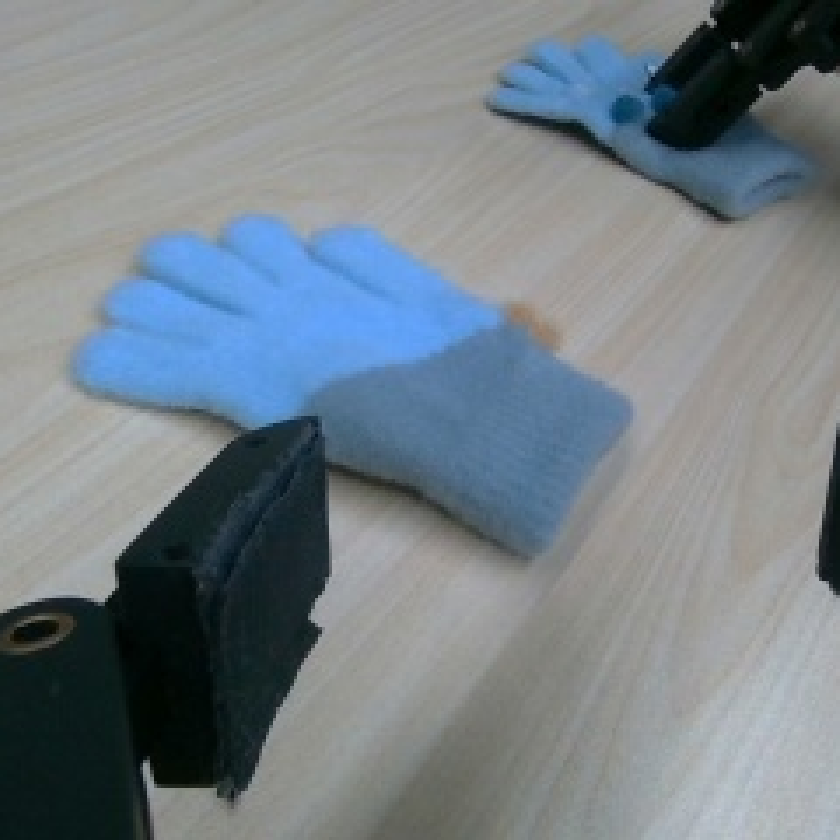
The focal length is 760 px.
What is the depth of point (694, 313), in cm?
25.1
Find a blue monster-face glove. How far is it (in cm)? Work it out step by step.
Location: (271, 327)
Edges: (142, 277), (603, 451)
Span in pixels = √((603 − 142)² + (451 − 277)²) = 493 px
Real span ≈ 13.1 cm
Distance from the camera = focal length × real span ÷ span in pixels = 760 × 13.1 ÷ 493 = 20.2 cm
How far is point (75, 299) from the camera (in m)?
0.199
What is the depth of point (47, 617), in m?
0.066
